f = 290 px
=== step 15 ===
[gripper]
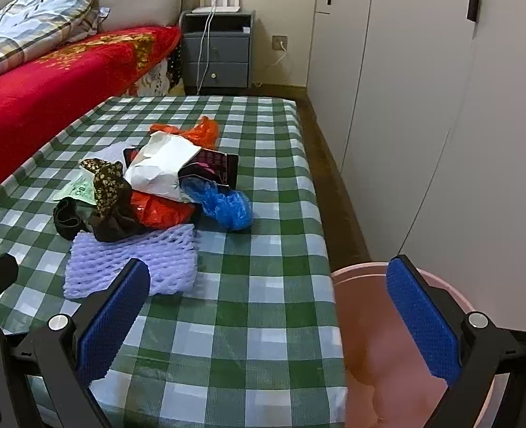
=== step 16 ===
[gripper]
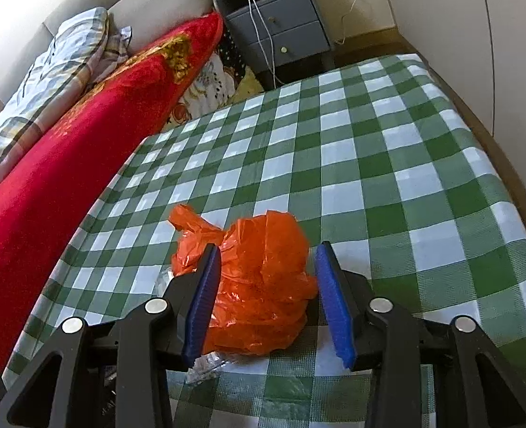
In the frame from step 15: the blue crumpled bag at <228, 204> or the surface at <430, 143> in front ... blue crumpled bag at <228, 204>
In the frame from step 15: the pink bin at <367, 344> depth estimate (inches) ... 15.8
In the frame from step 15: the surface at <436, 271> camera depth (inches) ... 14.9
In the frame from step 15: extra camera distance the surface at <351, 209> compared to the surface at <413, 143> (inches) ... 13.7
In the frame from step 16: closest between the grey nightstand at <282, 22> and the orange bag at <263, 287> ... orange bag
